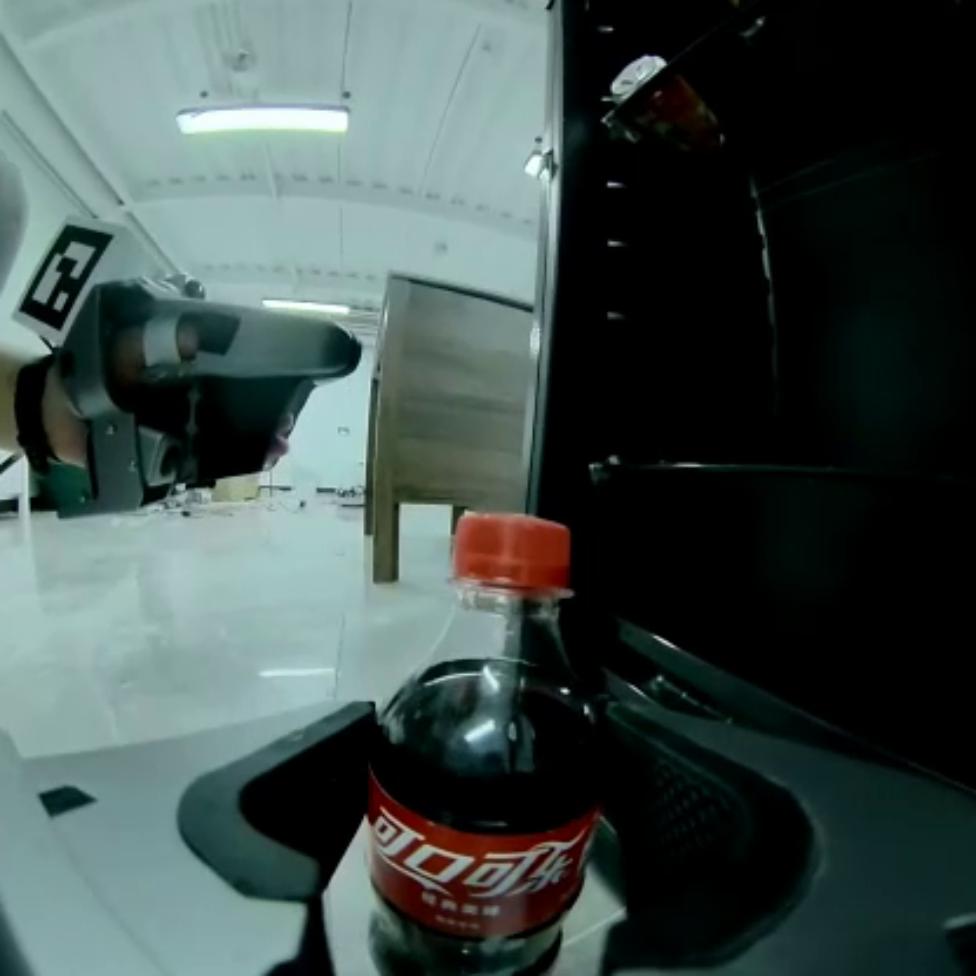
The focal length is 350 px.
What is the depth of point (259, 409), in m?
0.179
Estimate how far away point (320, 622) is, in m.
0.591
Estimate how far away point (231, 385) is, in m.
0.162
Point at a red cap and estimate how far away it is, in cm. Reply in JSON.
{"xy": [498, 547], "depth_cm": 9.5}
